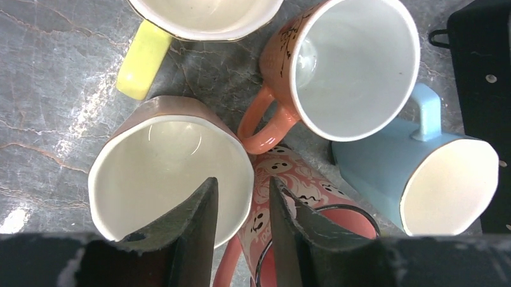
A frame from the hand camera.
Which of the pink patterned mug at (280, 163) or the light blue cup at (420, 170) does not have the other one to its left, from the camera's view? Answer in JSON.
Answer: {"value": "the pink patterned mug"}
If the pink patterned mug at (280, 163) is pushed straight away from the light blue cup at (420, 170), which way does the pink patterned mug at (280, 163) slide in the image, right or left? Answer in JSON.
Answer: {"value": "left"}
